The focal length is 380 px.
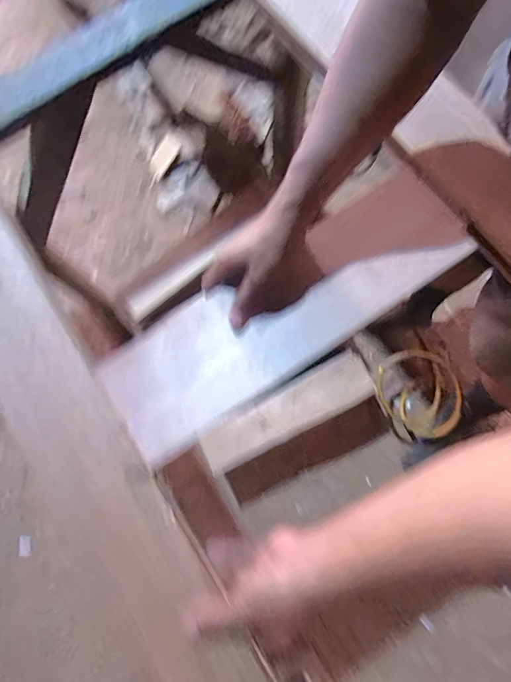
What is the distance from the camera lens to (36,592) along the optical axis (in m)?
1.117

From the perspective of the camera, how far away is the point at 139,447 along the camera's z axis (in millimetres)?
431

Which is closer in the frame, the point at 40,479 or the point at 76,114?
the point at 76,114

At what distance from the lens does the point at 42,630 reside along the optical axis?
1.070m

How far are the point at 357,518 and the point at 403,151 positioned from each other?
445 millimetres

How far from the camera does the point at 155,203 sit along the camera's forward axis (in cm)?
140.4

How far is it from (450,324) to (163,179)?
43.53 inches

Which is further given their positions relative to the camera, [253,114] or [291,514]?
[253,114]

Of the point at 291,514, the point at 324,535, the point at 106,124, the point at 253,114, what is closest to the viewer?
the point at 324,535

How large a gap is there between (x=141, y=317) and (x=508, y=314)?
0.923 metres

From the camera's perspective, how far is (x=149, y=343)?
0.461m

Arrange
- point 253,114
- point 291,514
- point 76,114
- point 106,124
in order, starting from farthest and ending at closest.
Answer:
point 106,124
point 253,114
point 291,514
point 76,114

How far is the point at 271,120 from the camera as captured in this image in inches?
53.53

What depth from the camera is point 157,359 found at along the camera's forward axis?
45.9 cm

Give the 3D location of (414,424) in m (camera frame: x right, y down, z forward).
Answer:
(0.483, 0.253, 1.159)

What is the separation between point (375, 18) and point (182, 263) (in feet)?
2.864

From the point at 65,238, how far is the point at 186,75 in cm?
67.5

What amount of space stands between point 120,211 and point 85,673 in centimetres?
142.5

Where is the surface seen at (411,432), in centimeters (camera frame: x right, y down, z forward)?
(47.3, 27.8, 115.4)

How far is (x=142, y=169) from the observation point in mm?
1415

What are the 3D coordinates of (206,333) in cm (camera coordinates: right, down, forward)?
(-6.0, -0.9, 46.8)

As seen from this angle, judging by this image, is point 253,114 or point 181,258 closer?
point 181,258

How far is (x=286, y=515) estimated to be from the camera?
112.8 centimetres
